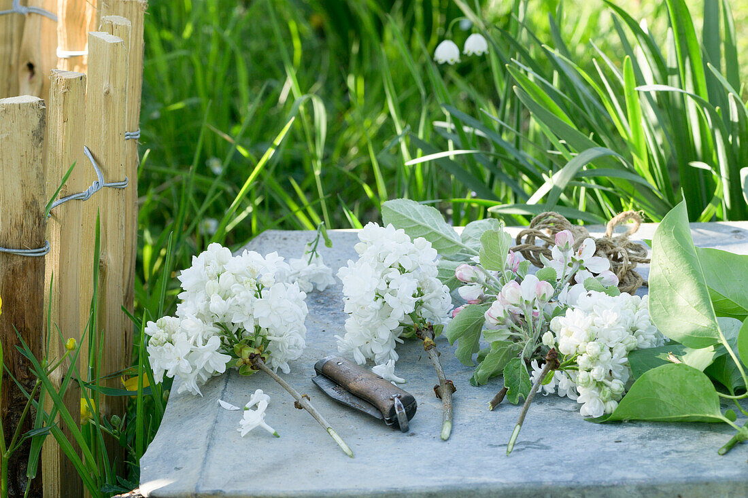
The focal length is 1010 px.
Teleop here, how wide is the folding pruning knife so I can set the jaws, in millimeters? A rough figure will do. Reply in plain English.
Around 33 mm, I'd say.
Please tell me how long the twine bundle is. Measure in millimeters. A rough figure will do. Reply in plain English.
132 mm end to end.
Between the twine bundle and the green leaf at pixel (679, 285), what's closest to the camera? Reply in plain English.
Pretty sure it's the green leaf.
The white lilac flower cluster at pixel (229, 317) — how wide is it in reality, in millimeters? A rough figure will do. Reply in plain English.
Looks like 118 mm.
